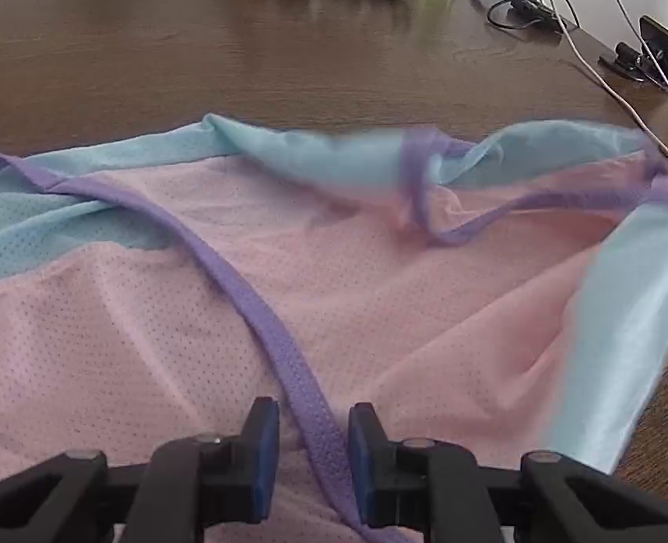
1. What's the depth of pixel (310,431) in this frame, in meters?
0.169 m
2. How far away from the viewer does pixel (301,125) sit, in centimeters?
30.7 cm
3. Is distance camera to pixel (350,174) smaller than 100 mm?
No
